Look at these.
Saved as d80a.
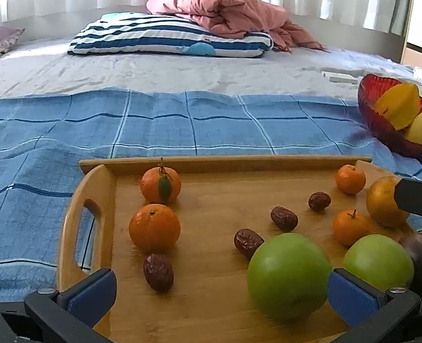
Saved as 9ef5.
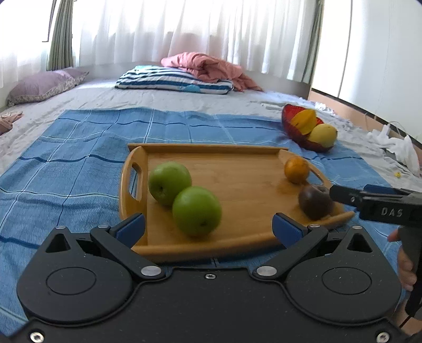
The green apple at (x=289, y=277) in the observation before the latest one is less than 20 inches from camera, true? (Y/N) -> Y
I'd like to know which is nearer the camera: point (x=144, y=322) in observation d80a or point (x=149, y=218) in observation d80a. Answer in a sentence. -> The closer one is point (x=144, y=322) in observation d80a.
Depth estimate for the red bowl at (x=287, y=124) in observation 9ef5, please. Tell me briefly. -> Somewhere near 22.8 inches.
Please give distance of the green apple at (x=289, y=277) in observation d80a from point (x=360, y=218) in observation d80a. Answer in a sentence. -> That's roughly 5.0 inches.
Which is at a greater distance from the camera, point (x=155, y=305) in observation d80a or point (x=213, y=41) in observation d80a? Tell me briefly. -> Point (x=213, y=41) in observation d80a.
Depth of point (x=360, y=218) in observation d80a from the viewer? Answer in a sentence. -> I'd say 11.0 inches.
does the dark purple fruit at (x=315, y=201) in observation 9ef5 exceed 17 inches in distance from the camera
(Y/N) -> N
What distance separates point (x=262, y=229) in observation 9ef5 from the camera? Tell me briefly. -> About 10.2 inches.
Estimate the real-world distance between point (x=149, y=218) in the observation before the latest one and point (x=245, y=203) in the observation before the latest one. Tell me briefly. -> About 4.7 inches, straight-line.
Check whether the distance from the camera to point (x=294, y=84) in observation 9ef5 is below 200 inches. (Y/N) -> Y
